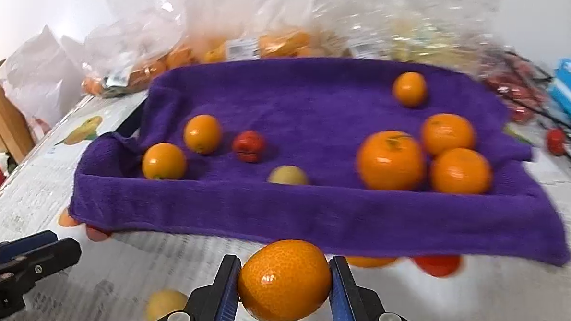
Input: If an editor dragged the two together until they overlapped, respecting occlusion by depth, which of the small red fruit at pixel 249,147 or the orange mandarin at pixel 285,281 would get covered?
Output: the small red fruit
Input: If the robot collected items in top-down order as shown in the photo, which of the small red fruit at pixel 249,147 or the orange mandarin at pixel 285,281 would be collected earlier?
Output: the small red fruit
